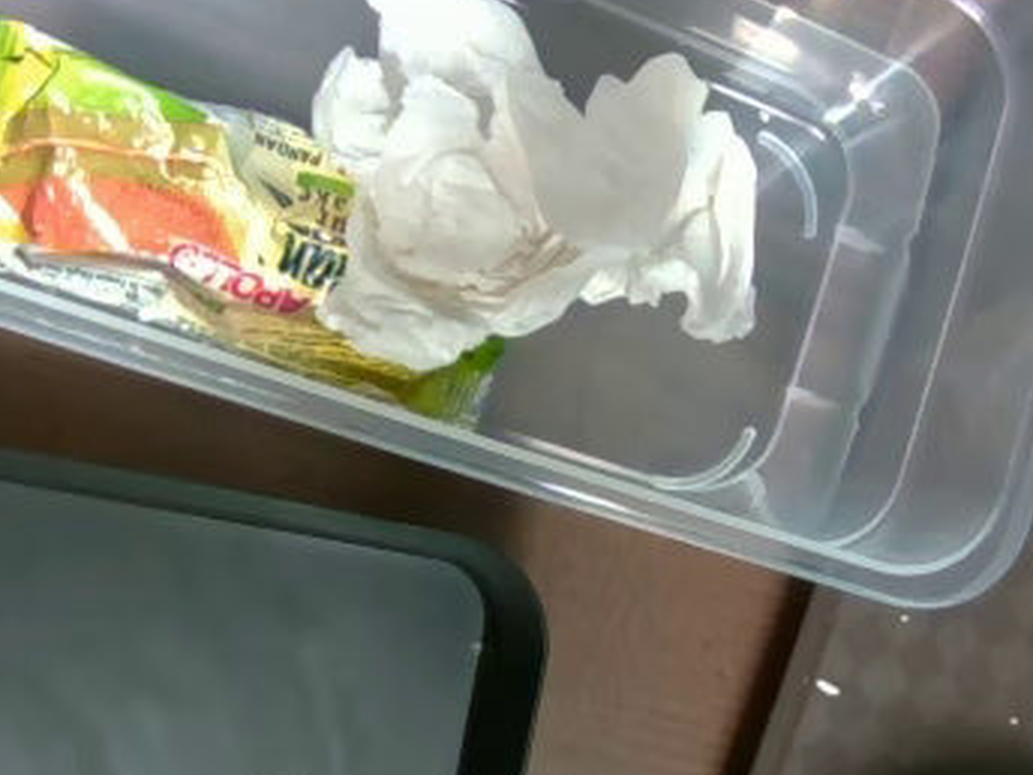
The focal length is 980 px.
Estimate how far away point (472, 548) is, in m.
0.254
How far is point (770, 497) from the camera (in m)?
0.266
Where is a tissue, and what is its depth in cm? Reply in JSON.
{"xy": [542, 205], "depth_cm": 19.4}
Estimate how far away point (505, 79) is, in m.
0.213
